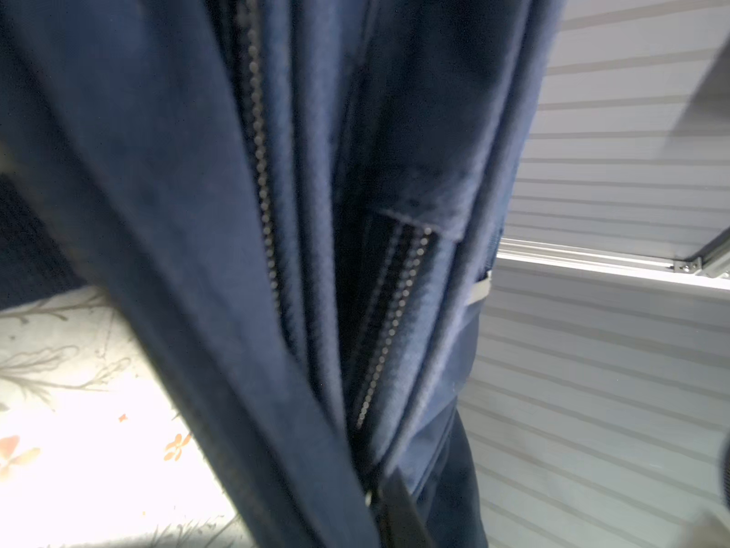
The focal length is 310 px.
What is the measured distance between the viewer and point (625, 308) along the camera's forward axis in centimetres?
73.3

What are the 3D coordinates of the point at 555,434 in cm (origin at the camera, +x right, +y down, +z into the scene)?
(40.9, 32.5, 69.6)

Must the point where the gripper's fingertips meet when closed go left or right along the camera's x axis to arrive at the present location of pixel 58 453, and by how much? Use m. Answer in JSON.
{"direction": "left", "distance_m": 0.094}

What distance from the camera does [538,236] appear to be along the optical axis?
2.605 feet

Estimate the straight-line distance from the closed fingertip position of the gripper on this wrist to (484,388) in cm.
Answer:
77.3

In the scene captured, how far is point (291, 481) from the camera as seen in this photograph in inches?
2.59

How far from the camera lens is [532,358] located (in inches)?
30.03

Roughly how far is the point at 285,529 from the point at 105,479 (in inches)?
3.81

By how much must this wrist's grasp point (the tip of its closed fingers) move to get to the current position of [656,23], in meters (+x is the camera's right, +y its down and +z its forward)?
(0.324, -0.307, 0.265)

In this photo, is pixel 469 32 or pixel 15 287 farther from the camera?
pixel 15 287

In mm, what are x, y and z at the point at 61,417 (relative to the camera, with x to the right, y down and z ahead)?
(-100, 44, 93)

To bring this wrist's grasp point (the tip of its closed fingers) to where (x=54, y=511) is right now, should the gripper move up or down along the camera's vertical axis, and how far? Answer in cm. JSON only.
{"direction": "down", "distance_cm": 2.4}

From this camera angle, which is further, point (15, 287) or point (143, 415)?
point (143, 415)

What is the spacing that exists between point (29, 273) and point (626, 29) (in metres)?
0.552

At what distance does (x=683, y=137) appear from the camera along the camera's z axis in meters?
0.461

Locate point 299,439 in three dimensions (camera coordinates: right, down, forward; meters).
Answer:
(-0.015, 0.035, 0.068)

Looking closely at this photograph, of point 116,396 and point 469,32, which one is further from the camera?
point 116,396

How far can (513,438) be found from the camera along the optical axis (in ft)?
2.362

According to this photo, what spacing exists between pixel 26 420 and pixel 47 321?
0.029m

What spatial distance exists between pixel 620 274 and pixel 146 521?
0.938m

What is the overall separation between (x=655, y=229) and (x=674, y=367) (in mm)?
267

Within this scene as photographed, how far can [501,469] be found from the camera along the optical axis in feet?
2.321

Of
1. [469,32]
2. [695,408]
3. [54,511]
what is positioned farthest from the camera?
[695,408]

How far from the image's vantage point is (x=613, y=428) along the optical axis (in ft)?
2.194

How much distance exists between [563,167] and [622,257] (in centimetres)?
32.5

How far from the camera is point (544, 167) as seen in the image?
589 mm

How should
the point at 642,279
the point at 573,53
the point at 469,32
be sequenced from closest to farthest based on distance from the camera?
1. the point at 469,32
2. the point at 573,53
3. the point at 642,279
